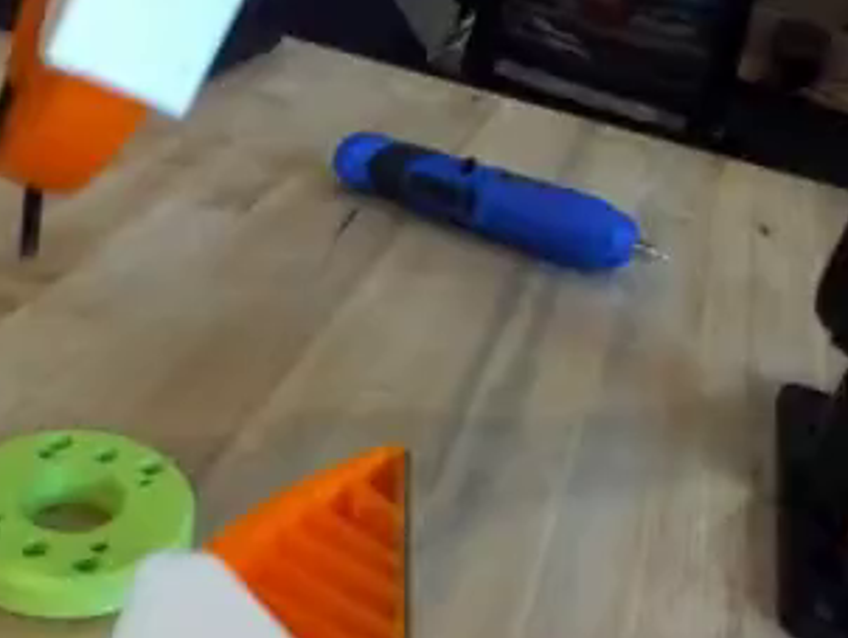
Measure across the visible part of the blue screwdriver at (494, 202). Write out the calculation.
True size ≈ 21.3 cm
Endpoints: (339, 151), (642, 252)
Size in the image = √((642 - 339)² + (252 - 151)²) = 319 px
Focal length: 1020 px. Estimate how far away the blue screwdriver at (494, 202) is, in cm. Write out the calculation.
Depth = focal length × true size / size in the image = 1020 × 21.3 / 319 = 68.1 cm
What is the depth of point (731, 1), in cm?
175.7
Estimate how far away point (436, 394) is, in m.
0.520
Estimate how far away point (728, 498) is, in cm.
49.2
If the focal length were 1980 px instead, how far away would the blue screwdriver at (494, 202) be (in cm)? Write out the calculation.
Depth = focal length × true size / size in the image = 1980 × 21.3 / 319 = 132.2 cm
